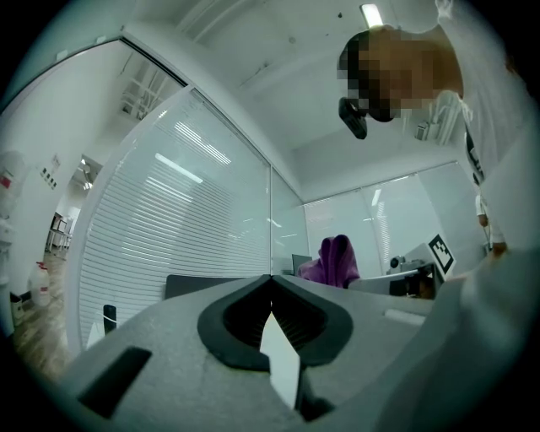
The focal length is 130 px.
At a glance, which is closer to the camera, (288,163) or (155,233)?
(155,233)

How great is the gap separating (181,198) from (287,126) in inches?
95.31

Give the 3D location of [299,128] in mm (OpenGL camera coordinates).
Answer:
(590, 1734, -2245)

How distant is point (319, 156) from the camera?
8.221ft

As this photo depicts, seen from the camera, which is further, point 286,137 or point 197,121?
point 286,137

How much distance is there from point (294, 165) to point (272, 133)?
855 millimetres

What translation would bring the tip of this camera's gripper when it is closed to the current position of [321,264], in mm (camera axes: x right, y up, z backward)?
(55, -8, -35)

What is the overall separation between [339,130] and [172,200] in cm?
334.5

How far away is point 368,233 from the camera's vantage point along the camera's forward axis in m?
1.713

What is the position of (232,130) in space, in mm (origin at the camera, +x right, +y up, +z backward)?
(-403, 894, -1175)

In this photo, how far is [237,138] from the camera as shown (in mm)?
1228

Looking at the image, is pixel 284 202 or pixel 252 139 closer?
pixel 252 139

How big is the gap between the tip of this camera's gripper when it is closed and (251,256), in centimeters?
93.8

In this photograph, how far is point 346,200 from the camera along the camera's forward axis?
2066 mm

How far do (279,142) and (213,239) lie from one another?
222.0 centimetres

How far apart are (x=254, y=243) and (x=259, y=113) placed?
2.057m

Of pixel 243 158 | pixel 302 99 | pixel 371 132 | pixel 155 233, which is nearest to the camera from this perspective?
pixel 155 233

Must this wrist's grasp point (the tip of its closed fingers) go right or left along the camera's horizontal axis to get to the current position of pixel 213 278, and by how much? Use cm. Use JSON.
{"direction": "left", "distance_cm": 31.4}

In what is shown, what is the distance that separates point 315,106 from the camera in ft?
5.915

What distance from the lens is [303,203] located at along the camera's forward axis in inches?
97.78

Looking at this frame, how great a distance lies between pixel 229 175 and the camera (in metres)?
1.008

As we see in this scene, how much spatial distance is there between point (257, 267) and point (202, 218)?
594mm

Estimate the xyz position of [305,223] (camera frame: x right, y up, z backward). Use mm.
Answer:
(629, -155, -2277)

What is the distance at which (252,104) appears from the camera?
167.1 cm

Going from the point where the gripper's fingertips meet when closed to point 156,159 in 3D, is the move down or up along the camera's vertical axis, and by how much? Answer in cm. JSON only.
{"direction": "up", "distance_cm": 35.2}

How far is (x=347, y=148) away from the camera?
86.51 inches

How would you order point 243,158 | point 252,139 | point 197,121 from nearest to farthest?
point 197,121, point 243,158, point 252,139
